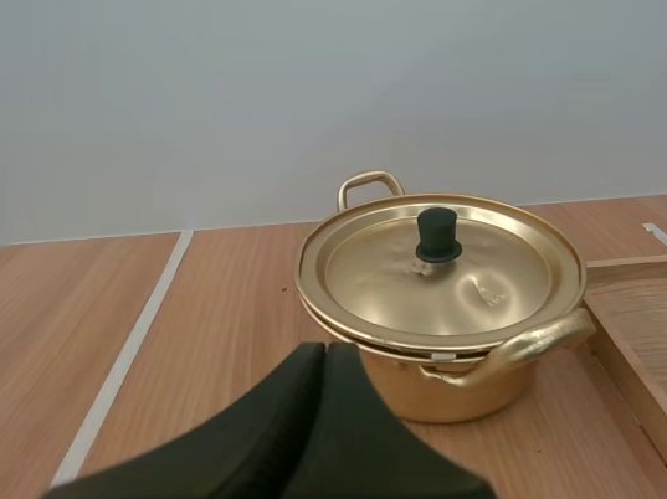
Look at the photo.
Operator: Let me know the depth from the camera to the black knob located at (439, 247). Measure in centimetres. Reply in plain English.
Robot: Relative to the camera, the black knob located at (439, 247) sits at a depth of 27.8 centimeters.
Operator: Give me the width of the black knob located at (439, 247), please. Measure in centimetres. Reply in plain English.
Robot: The black knob located at (439, 247) is roughly 2.0 centimeters across.
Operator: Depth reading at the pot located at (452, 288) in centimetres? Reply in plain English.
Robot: From the look of it, the pot located at (452, 288) is 26.1 centimeters from the camera.
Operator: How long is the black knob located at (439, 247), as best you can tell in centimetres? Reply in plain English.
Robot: Measured along its longest side, the black knob located at (439, 247) is about 3.2 centimeters.
